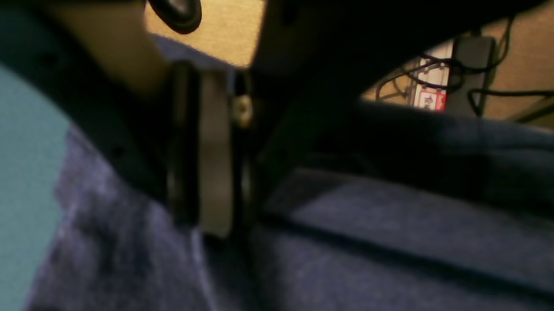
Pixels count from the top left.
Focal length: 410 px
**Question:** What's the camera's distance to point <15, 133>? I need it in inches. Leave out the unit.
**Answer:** 6.9

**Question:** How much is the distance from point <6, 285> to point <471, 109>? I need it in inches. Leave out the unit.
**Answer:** 39.1

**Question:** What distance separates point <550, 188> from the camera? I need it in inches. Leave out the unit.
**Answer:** 7.4

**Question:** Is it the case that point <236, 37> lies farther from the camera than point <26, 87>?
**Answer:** Yes

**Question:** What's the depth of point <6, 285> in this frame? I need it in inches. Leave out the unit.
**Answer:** 6.5

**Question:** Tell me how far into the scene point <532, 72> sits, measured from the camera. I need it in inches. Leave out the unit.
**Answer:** 42.3

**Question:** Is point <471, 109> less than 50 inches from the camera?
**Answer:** Yes

